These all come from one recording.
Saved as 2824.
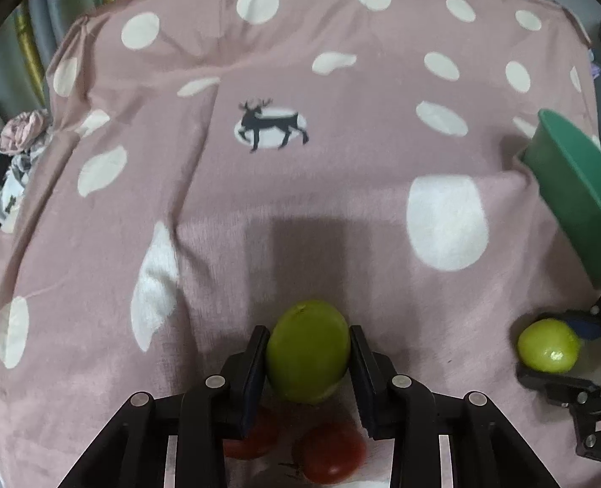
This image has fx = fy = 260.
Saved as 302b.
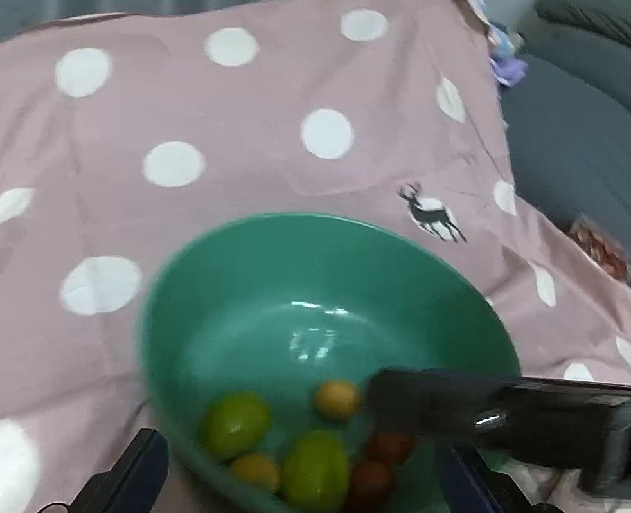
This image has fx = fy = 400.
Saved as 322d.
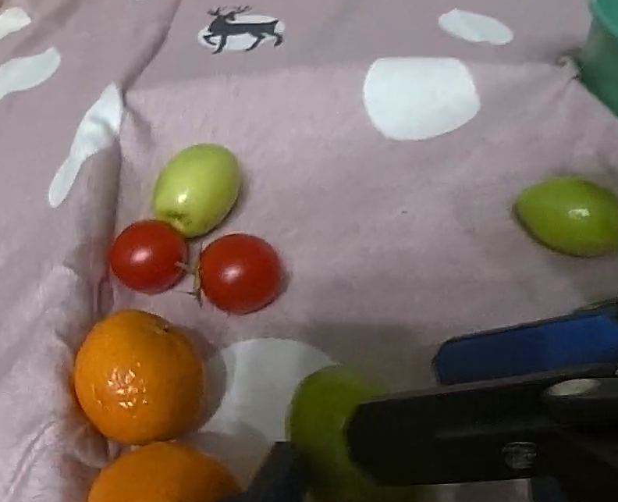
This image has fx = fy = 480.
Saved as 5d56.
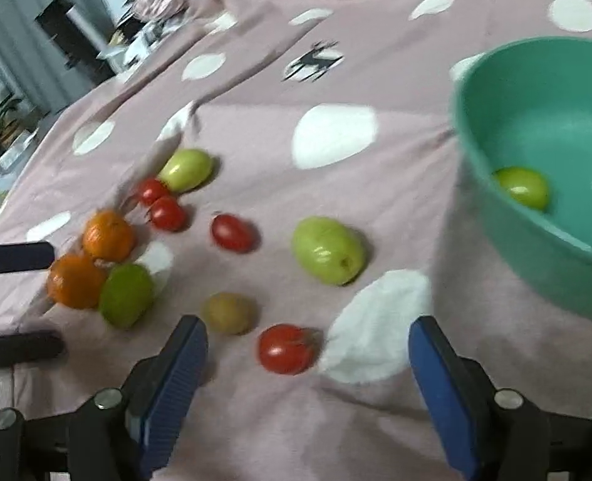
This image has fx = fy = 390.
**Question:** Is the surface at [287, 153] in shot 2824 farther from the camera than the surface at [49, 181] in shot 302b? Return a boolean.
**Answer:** False

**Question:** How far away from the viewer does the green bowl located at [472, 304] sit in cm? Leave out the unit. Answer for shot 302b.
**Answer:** 24.3

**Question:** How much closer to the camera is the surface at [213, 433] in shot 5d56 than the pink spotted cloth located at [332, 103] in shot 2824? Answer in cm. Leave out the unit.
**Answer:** 6.7

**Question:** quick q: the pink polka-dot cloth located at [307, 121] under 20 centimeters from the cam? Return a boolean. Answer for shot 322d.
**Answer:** False

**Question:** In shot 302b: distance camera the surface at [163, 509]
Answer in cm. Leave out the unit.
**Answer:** 14.6

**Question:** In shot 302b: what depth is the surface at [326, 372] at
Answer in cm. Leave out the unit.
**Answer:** 26.2

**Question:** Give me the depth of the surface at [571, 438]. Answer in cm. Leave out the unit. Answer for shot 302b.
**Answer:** 6.1

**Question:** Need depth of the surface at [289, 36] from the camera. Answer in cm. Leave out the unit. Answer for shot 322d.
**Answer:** 34.6

